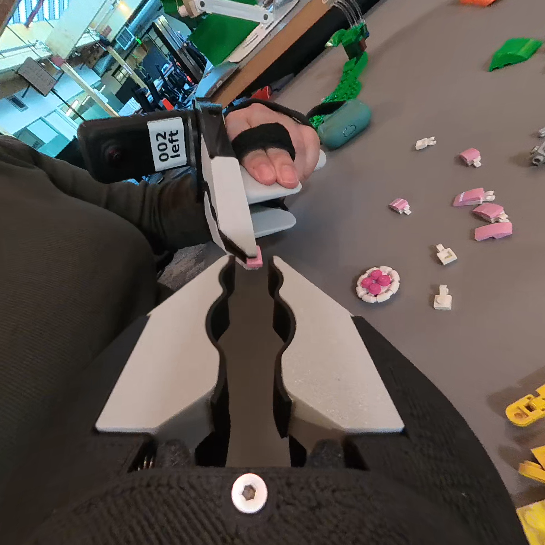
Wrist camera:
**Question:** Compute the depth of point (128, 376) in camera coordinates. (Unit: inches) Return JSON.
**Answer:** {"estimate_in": 2.8}

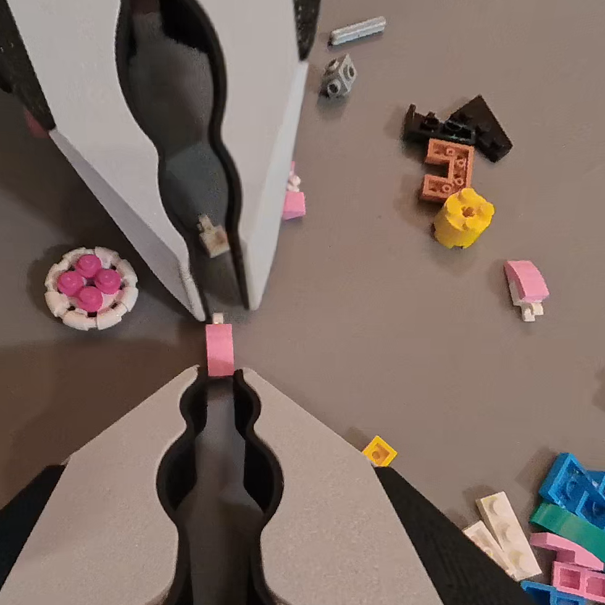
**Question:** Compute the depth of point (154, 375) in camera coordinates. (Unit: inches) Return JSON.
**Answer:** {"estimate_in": 5.9}

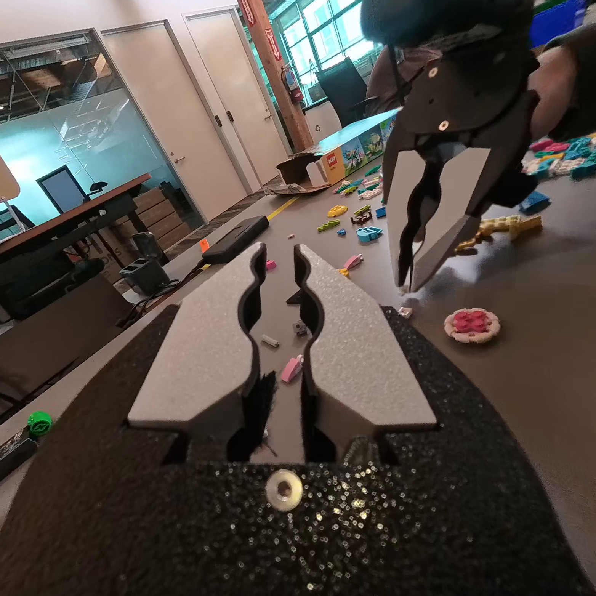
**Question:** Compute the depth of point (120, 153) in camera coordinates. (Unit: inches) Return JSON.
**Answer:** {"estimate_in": 134.4}

